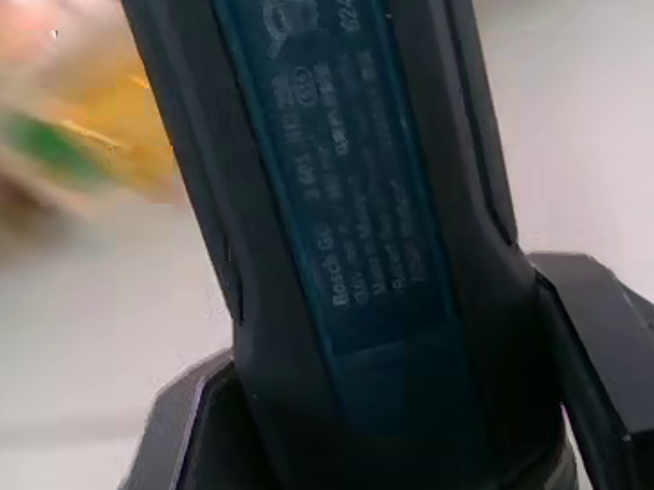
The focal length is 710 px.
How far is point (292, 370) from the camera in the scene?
0.232 ft

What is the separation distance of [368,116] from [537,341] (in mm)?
30

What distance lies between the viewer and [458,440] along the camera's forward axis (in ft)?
0.235

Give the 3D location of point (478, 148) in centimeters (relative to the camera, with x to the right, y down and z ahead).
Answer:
(1.4, -0.9, 6.6)

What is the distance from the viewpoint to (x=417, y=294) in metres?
0.067

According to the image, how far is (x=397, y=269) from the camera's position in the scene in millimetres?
66

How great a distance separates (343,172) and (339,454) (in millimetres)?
30

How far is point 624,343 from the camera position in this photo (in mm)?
64

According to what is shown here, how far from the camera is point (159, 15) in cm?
6.3

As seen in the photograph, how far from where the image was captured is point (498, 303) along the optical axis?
7.0 cm

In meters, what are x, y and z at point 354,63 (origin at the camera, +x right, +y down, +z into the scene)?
(0.002, -0.015, 0.062)

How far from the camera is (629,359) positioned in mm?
62

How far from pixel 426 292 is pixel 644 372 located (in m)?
0.021

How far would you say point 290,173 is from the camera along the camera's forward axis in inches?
2.51

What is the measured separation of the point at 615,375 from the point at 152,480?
0.043 metres

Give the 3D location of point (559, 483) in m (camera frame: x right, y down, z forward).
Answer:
(0.026, 0.027, 0.078)
